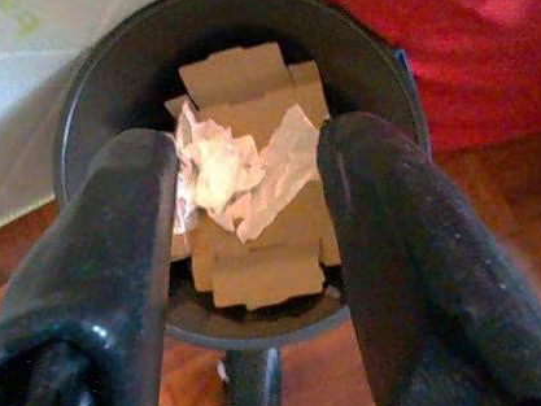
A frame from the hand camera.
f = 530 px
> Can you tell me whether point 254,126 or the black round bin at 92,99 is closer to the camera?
The black round bin at 92,99.
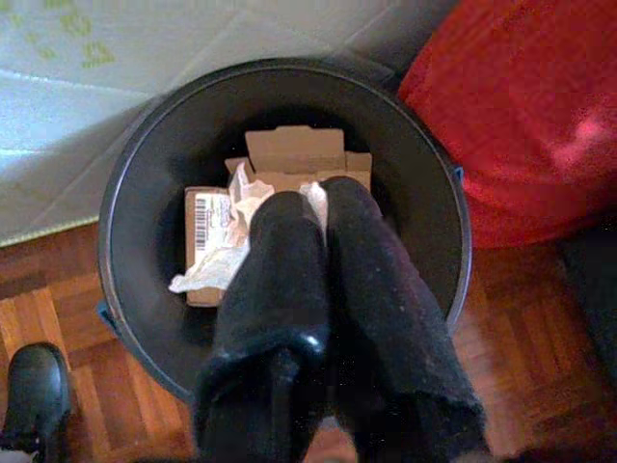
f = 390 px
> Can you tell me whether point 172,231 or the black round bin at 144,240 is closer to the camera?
The black round bin at 144,240.
